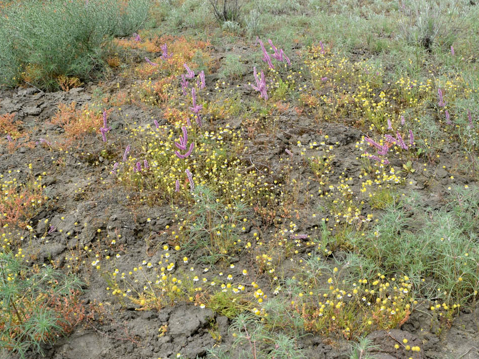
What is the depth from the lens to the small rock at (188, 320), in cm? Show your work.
Edges: (168, 320), (214, 318)
Actual size parallel to the image plane ≈ 31.4 cm
Size in pixels = √((214 − 168)² + (320 − 318)²) = 46 px
Focal length ≈ 460 px
Distance = focal length × actual size / size in pixels = 460 × 31.4 / 46 = 314.0 cm
